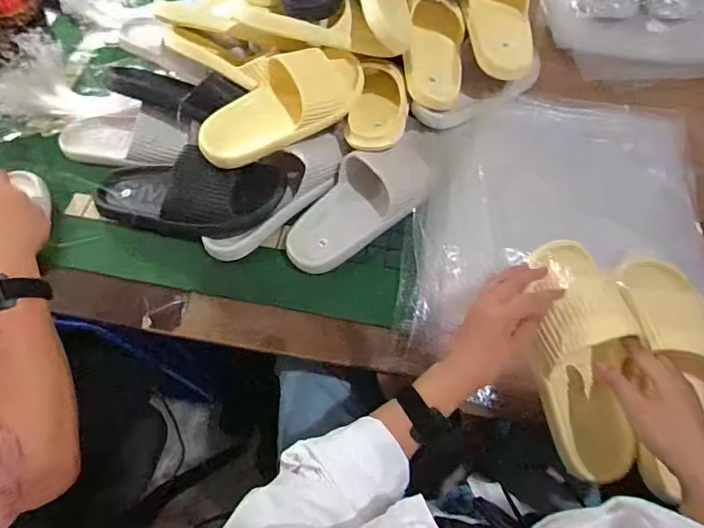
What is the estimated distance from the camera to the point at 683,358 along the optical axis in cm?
47.5

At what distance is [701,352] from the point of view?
1.580ft

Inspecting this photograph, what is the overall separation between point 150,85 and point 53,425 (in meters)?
0.48

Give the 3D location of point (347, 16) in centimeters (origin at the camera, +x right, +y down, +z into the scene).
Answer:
(-0.6, -33.3, 63.5)

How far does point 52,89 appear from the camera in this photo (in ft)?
2.54

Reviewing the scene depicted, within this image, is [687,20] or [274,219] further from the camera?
[687,20]

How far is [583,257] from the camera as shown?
0.52m

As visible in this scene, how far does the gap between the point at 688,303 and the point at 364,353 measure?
0.36 meters

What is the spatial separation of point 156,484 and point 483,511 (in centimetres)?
56.8

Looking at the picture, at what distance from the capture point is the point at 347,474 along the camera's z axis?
43.2 centimetres

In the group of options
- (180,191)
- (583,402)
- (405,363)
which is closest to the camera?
(583,402)

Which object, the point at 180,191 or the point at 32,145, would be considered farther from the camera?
the point at 32,145

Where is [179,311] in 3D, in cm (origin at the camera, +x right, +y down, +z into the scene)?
(-22.9, 6.3, 62.5)

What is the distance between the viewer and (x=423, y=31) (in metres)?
0.68

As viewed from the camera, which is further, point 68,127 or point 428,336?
point 68,127

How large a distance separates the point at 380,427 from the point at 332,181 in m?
0.35

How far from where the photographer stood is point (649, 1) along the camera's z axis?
2.466ft

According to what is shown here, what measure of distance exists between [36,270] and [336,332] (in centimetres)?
34.2

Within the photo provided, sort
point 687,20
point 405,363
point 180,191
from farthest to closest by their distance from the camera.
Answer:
point 687,20, point 180,191, point 405,363

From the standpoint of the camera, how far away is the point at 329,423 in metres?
0.62

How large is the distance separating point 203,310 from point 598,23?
79.3 cm

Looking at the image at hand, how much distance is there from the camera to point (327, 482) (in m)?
0.42

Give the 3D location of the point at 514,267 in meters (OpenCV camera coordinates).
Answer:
(0.182, 0.004, 0.527)
